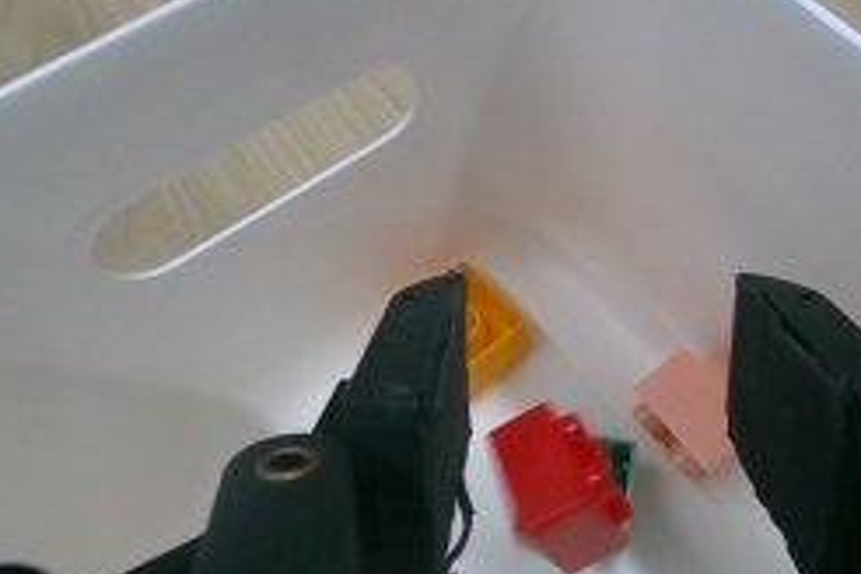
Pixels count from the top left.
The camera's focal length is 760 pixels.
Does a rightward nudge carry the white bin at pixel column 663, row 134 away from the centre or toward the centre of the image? Away from the centre.
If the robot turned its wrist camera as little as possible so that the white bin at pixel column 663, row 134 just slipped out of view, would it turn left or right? Left.
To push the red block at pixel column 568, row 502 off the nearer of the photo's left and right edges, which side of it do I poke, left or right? Left.
